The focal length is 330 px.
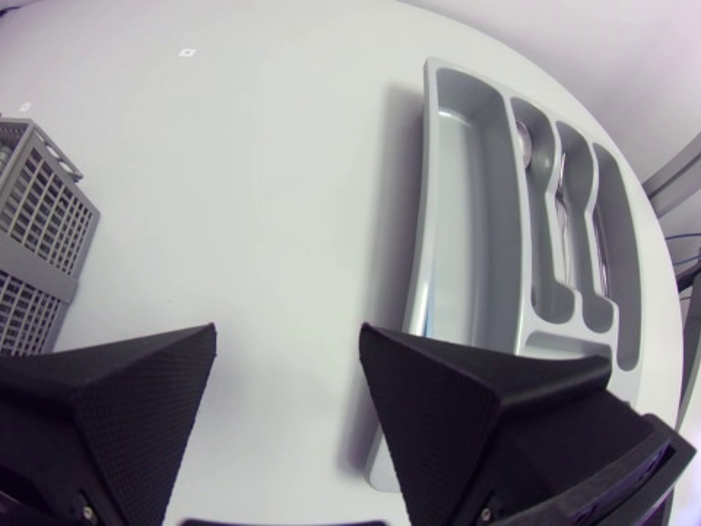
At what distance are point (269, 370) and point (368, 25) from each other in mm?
436

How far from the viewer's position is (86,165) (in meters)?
0.226

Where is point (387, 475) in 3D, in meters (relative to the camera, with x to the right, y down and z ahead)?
(0.028, 0.128, 0.171)

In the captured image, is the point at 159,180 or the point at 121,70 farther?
the point at 121,70

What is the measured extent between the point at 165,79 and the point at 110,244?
0.647 feet

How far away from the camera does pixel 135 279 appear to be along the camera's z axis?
207 millimetres

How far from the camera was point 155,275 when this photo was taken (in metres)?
0.212

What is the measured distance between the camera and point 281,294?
0.749ft

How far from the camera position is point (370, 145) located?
0.290 m

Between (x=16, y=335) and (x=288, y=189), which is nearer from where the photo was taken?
(x=16, y=335)

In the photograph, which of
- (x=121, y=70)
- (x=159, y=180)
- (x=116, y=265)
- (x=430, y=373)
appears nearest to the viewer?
(x=430, y=373)

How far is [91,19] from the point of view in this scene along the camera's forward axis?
0.991ft

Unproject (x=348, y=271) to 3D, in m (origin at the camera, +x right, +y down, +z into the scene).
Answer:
(-0.002, 0.006, 0.245)

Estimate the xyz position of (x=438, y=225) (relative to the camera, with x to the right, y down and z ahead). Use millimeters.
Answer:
(75, -30, 273)

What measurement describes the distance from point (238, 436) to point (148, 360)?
163mm

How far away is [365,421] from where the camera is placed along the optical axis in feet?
0.691

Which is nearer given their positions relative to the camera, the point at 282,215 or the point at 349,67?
the point at 282,215

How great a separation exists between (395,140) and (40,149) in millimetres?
289

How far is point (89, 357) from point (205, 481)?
0.183 m

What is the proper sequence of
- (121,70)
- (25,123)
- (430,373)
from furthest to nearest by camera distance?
(121,70) → (25,123) → (430,373)

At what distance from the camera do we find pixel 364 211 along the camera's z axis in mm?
265

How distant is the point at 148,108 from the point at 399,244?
27.4 centimetres

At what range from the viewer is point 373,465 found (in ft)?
0.563
